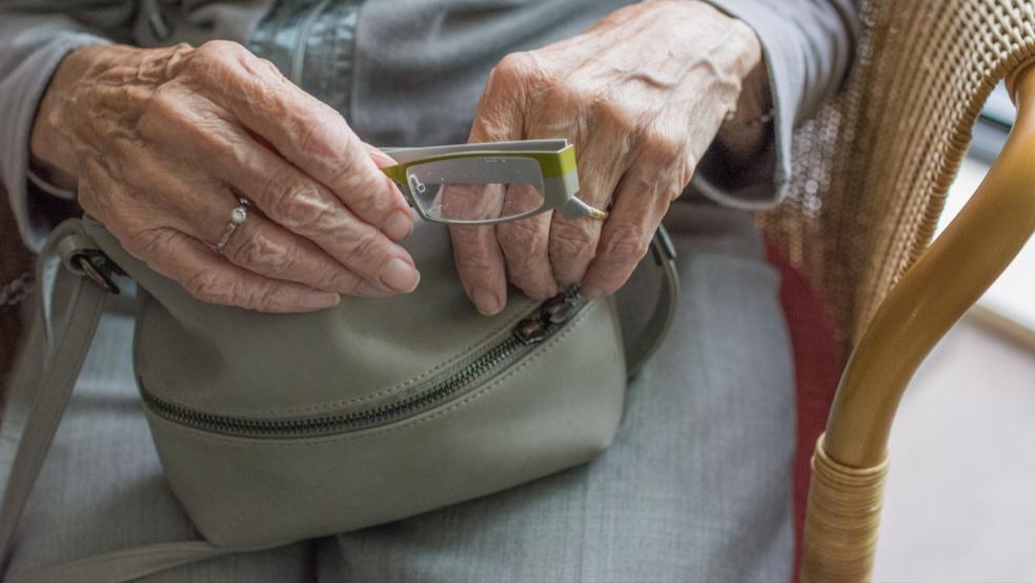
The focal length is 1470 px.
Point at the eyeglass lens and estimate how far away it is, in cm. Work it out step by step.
Location: (478, 188)
Endpoints: (409, 188), (543, 188)
Apparent size = 543 - 409 = 134 px
True size ≈ 4.8 cm
Distance from the camera = focal length * true size / apparent size = 1470 * 4.8 / 134 = 52.7 cm
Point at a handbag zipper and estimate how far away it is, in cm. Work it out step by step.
Location: (399, 408)
Endpoints: (153, 411), (585, 304)
Apparent size = sqrt((585 - 153)^2 + (411 - 304)^2) = 445 px
True size ≈ 17.1 cm
Distance from the camera = focal length * true size / apparent size = 1470 * 17.1 / 445 = 56.5 cm
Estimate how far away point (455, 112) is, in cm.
64.7
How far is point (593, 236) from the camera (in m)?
0.55
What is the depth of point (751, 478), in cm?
63.3
